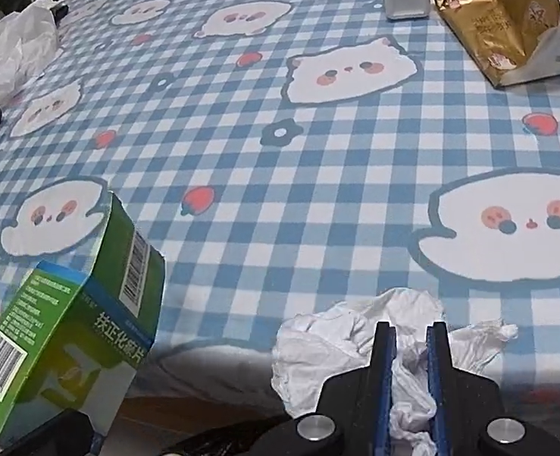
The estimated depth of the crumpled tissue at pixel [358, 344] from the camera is 12.3 cm.
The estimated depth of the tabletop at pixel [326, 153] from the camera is 29.2 cm.
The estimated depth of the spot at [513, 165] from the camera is 24.5 cm.
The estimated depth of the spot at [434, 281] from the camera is 21.6 cm.
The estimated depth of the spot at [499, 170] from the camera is 24.6 cm.
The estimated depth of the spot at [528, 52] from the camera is 29.1 cm.
